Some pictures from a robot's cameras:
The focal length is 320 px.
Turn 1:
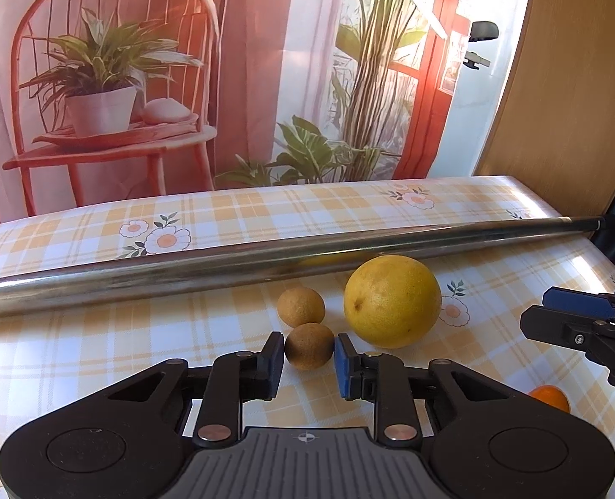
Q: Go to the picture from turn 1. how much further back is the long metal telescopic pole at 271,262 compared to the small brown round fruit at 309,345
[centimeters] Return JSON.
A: {"estimate_cm": 5.8}
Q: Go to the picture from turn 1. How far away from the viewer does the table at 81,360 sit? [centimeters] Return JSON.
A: {"estimate_cm": 14.4}
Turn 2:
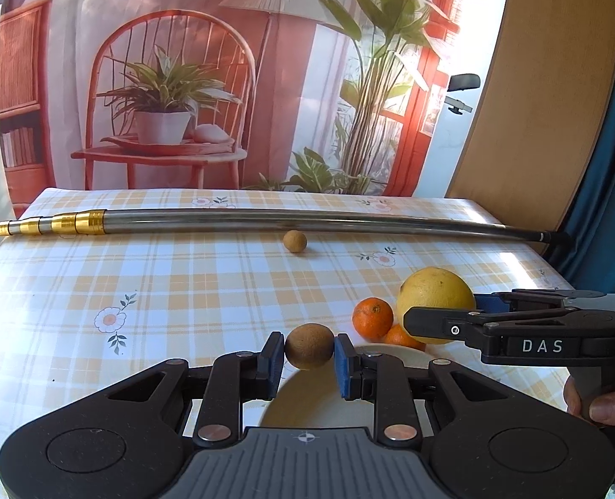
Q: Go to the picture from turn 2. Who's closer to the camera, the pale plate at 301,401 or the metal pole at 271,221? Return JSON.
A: {"estimate": "pale plate"}
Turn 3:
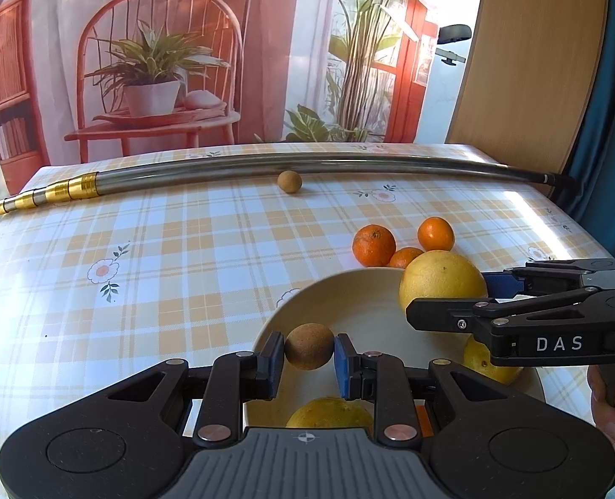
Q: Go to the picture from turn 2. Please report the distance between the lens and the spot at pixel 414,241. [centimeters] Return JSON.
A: {"estimate_cm": 45.8}
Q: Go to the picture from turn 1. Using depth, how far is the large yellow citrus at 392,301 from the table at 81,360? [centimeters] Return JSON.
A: {"estimate_cm": 18.4}
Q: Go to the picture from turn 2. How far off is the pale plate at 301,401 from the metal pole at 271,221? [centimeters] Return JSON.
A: {"estimate_cm": 23.9}
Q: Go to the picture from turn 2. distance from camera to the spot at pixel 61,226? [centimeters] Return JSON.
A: {"estimate_cm": 30.6}
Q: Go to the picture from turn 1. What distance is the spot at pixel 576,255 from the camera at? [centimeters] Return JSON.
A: {"estimate_cm": 32.0}
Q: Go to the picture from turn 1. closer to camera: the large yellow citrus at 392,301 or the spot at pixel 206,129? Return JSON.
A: {"estimate": "large yellow citrus at 392,301"}
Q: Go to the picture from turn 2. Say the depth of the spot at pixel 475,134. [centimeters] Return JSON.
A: {"estimate_cm": 66.0}
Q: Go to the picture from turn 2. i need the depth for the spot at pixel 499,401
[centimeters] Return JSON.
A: {"estimate_cm": 6.2}
